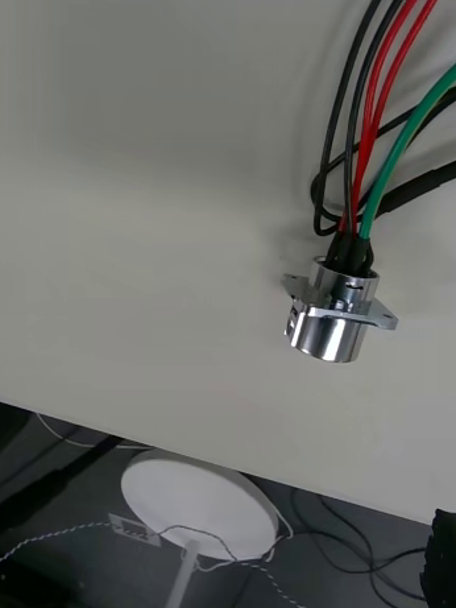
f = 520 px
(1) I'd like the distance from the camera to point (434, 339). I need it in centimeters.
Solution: 19.1
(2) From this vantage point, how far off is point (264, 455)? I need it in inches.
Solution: 10.3
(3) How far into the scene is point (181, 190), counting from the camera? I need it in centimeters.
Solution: 18.6
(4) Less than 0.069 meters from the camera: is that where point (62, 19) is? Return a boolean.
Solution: false
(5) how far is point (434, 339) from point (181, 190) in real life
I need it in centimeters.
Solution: 10.7
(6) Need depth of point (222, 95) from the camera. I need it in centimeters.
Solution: 16.2
